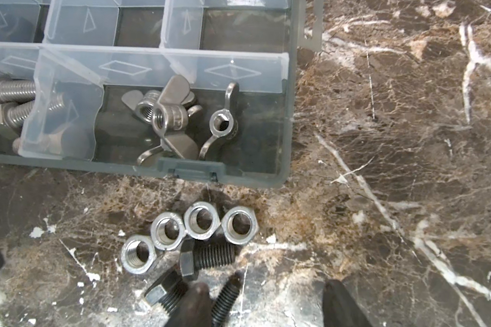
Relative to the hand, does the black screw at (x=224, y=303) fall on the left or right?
Left.
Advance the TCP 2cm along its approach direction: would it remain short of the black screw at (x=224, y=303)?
Yes.
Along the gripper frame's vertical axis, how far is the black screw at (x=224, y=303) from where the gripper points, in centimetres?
Down by 7.4cm.
